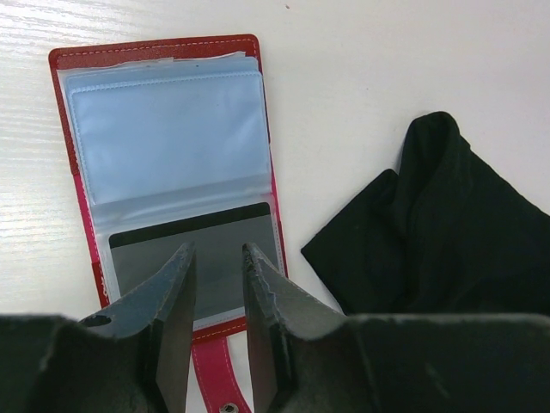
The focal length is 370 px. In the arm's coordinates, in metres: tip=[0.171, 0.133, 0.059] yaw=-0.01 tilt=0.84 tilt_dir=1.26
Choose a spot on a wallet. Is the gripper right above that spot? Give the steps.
Wallet: pixel (161, 98)
Going straight down, the gripper lands at: (192, 233)
Gap right in the image: about -0.015 m
Gap up in the image: about 0.067 m
Image right, in the arm's axes = (cos(yaw), sin(yaw)) = (cos(-0.01), sin(-0.01)) = (1.000, -0.010)
Image up, in the arm's axes = (-sin(yaw), cos(yaw)) = (0.010, 1.000)
Move = gap right * image right + gap up * image up = -0.015 * (1.000, -0.010) + 0.067 * (0.010, 1.000) = (-0.014, 0.067) m
Goal = tip + move = (0.171, 0.133) + (-0.014, 0.067) = (0.157, 0.200) m
Length of the move = sqrt((-0.014)^2 + 0.067^2) = 0.068 m
Lined up (within 0.02 m)? 0.068 >= 0.02, so no
